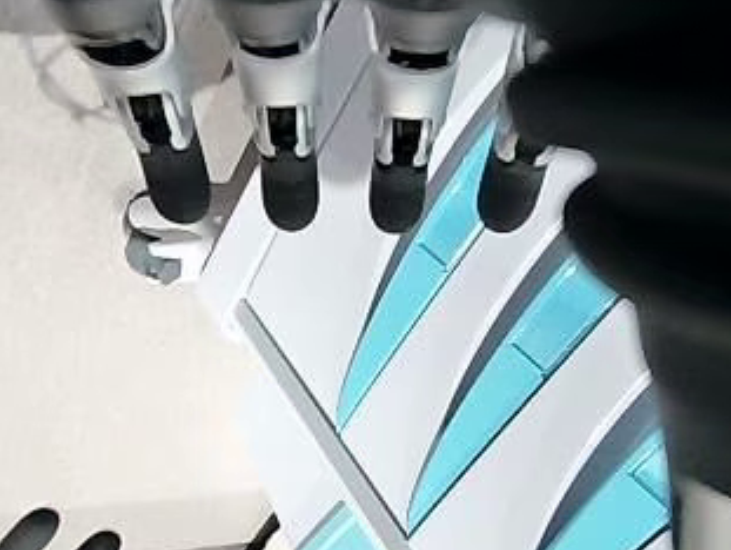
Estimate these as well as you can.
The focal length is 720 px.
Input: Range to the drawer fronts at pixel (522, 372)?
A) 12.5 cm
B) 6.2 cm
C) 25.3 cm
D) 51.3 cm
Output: D
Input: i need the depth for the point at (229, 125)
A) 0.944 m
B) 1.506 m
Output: A
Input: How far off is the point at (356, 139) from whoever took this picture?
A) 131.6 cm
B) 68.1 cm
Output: B
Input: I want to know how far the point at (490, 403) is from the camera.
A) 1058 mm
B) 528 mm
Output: B
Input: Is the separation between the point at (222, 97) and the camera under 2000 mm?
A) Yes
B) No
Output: A
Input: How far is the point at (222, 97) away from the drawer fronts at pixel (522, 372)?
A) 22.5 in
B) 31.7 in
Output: A
